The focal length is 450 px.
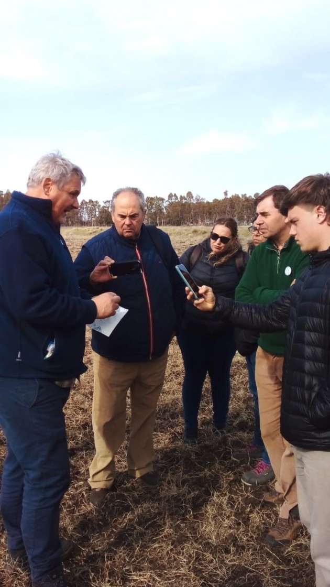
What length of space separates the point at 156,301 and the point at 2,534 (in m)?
2.00

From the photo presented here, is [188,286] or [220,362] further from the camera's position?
[220,362]

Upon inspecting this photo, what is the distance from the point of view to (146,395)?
381cm

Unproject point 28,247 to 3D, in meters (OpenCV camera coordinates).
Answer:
(-0.70, -0.24, 2.26)

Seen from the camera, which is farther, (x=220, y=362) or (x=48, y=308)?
(x=220, y=362)

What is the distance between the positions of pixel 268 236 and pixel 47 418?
1984 mm

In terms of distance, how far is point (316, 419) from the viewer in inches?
80.8

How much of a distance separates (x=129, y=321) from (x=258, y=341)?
3.34 ft

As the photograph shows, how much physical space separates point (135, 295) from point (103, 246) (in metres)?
0.47

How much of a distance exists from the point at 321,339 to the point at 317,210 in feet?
1.99

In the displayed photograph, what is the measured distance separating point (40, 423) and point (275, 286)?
1.90 m

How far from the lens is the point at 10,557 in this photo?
285 cm

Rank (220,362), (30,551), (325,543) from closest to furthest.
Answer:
(325,543) < (30,551) < (220,362)

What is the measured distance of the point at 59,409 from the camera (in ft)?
8.31

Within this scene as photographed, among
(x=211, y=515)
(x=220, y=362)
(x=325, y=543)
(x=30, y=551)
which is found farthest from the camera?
(x=220, y=362)

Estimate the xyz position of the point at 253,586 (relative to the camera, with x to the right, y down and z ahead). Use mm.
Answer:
(545, 1809, 2748)

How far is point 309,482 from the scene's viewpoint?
2160 millimetres

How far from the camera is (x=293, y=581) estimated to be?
280cm

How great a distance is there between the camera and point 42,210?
2445 mm

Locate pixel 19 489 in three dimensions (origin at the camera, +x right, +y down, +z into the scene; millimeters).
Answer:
(-903, 1214, 2754)

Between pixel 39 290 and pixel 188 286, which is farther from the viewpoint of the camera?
pixel 188 286

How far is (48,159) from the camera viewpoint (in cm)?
247

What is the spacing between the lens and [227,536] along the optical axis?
10.4 feet
